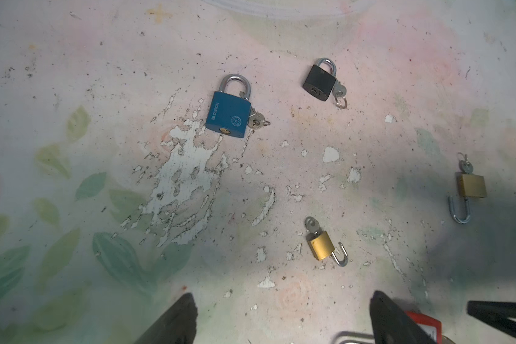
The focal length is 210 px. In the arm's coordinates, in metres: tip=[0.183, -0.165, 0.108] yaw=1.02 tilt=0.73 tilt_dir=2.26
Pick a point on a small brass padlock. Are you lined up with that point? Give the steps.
Small brass padlock: at (320, 244)
Going straight down, the gripper lands at: (247, 266)
Gap right in the picture ≈ 0.069 m
Gap up in the picture ≈ 0.018 m
Picture right, in the arm's axes = (cos(yaw), sin(yaw)) = (cos(1.02), sin(1.02)) = (0.523, 0.852)
Picture up, in the arm's axes = (-sin(yaw), cos(yaw)) = (-0.852, 0.523)
Move = gap right × picture right + gap up × picture up = 0.069 × (0.523, 0.852) + 0.018 × (-0.852, 0.523) = (0.021, 0.068) m
Goal = tip + move = (0.183, -0.165) + (0.021, 0.068) = (0.204, -0.097) m
Length of the move = √(0.021² + 0.068²) = 0.071 m
Lined up (within 0.02 m)? 0.071 ≥ 0.02, so no
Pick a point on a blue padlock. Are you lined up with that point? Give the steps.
Blue padlock: at (228, 115)
Going straight down, the gripper lands at: (247, 266)
Gap right in the picture ≈ -0.023 m
Gap up in the picture ≈ 0.131 m
Picture right, in the arm's axes = (cos(yaw), sin(yaw)) = (cos(1.02), sin(1.02)) = (0.523, 0.852)
Picture up, in the arm's axes = (-sin(yaw), cos(yaw)) = (-0.852, 0.523)
Move = gap right × picture right + gap up × picture up = -0.023 × (0.523, 0.852) + 0.131 × (-0.852, 0.523) = (-0.124, 0.049) m
Goal = tip + move = (0.183, -0.165) + (-0.124, 0.049) = (0.059, -0.116) m
Length of the move = √((-0.124)² + 0.049²) = 0.133 m
Lined up (within 0.02 m)? 0.133 ≥ 0.02, so no
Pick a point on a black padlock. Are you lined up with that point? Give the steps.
Black padlock: at (320, 81)
Going straight down, the gripper lands at: (247, 266)
Gap right in the picture ≈ 0.077 m
Gap up in the picture ≈ 0.186 m
Picture right, in the arm's axes = (cos(yaw), sin(yaw)) = (cos(1.02), sin(1.02)) = (0.523, 0.852)
Picture up, in the arm's axes = (-sin(yaw), cos(yaw)) = (-0.852, 0.523)
Move = gap right × picture right + gap up × picture up = 0.077 × (0.523, 0.852) + 0.186 × (-0.852, 0.523) = (-0.118, 0.163) m
Goal = tip + move = (0.183, -0.165) + (-0.118, 0.163) = (0.065, -0.002) m
Length of the move = √((-0.118)² + 0.163²) = 0.201 m
Lined up (within 0.02 m)? 0.201 ≥ 0.02, so no
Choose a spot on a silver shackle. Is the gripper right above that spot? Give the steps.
Silver shackle: at (230, 77)
Going straight down, the gripper lands at: (247, 266)
Gap right in the picture ≈ -0.023 m
Gap up in the picture ≈ 0.175 m
Picture right, in the arm's axes = (cos(yaw), sin(yaw)) = (cos(1.02), sin(1.02)) = (0.523, 0.852)
Picture up, in the arm's axes = (-sin(yaw), cos(yaw)) = (-0.852, 0.523)
Move = gap right × picture right + gap up × picture up = -0.023 × (0.523, 0.852) + 0.175 × (-0.852, 0.523) = (-0.161, 0.072) m
Goal = tip + move = (0.183, -0.165) + (-0.161, 0.072) = (0.022, -0.093) m
Length of the move = √((-0.161)² + 0.072²) = 0.176 m
Lined up (within 0.02 m)? 0.176 ≥ 0.02, so no
